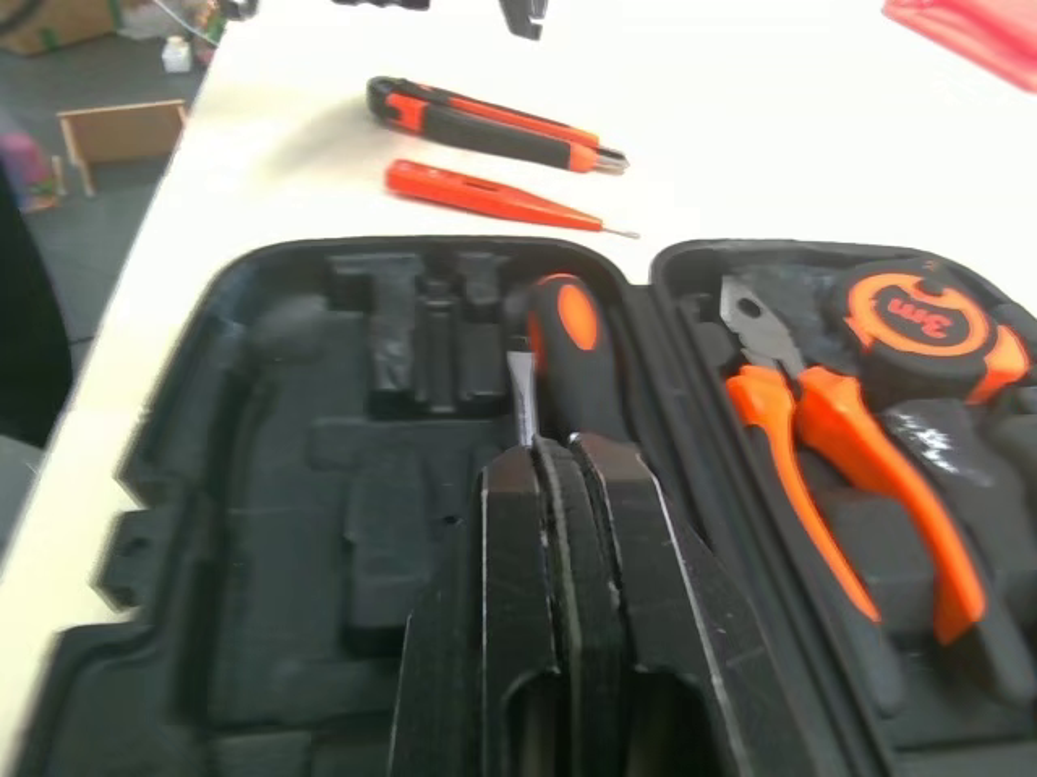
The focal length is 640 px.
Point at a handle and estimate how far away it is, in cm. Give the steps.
Location: (571, 339)
Edge pixels: (542, 370), (612, 352)
Size in pixels = sqrt((612 - 542)^2 + (370 - 352)^2) = 72 px
Real size ≈ 2.3 cm
Depth = focal length * real size / size in pixels = 640 * 2.3 / 72 = 20.4 cm
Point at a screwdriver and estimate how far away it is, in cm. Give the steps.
Location: (412, 178)
Edge pixels: (386, 173), (639, 236)
Size in pixels = sqrt((639 - 386)^2 + (236 - 173)^2) = 261 px
Real size ≈ 12.5 cm
Depth = focal length * real size / size in pixels = 640 * 12.5 / 261 = 30.7 cm
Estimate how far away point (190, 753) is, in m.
0.124
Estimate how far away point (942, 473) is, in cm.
18.4
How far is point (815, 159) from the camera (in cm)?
38.3
